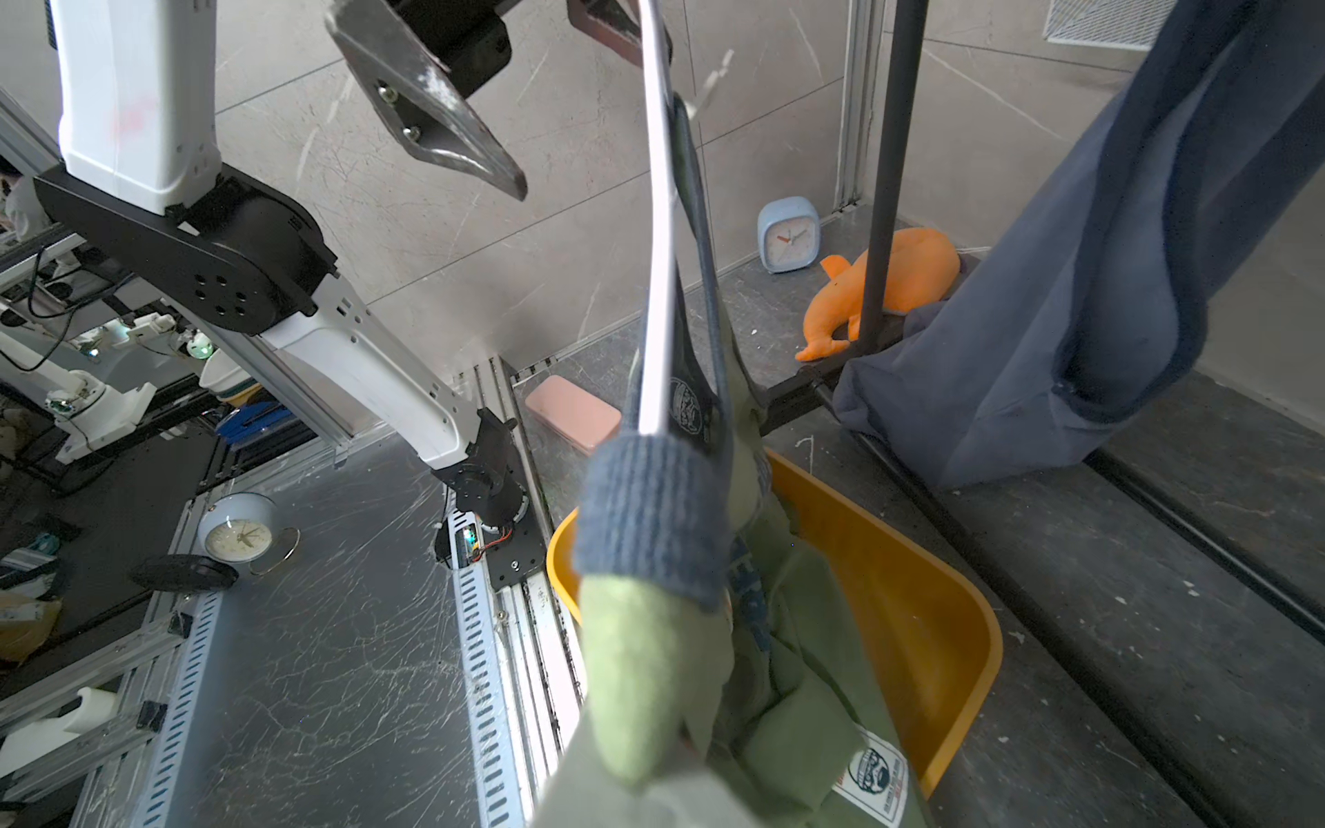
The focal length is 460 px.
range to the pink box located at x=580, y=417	0.65 m
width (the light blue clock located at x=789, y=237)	0.10 m
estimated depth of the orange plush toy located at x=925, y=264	0.59 m
